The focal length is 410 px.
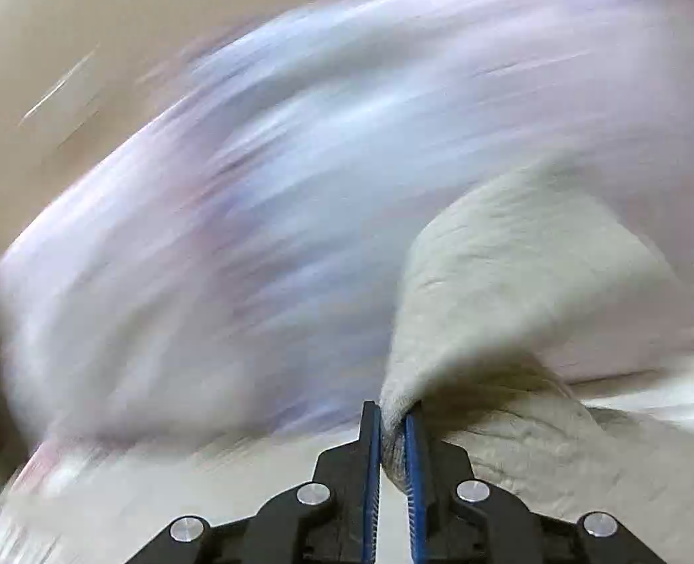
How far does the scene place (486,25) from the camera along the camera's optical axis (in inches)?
8.71

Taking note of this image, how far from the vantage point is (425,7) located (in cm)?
23.5

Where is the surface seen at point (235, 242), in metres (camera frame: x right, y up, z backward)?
(-0.097, 0.035, -0.347)

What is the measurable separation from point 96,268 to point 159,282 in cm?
7.5

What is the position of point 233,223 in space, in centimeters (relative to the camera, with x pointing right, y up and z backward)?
(-9.9, 5.1, -34.4)

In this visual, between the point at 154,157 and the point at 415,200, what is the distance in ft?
0.777

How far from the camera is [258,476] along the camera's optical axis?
0.341 m

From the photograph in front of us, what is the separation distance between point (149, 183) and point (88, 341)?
0.182 meters

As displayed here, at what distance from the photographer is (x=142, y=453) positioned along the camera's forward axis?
438mm

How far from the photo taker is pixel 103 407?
0.407 m

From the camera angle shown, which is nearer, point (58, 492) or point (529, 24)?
point (529, 24)

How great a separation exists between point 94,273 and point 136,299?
0.181ft

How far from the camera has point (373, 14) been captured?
9.96 inches

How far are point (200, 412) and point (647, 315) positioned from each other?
0.409 m

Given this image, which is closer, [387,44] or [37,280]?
[387,44]

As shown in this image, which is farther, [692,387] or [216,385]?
[216,385]

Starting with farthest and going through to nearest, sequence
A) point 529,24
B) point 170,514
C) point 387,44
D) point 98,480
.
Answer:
point 98,480 > point 170,514 > point 387,44 > point 529,24

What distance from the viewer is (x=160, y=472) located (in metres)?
0.395

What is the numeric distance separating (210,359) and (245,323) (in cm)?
5.2

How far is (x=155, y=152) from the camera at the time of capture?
13.00 inches

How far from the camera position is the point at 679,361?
23.8 centimetres

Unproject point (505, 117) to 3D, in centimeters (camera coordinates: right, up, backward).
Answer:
(9.9, 10.8, -23.4)

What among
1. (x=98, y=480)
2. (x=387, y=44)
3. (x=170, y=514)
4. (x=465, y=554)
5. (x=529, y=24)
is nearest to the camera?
(x=465, y=554)
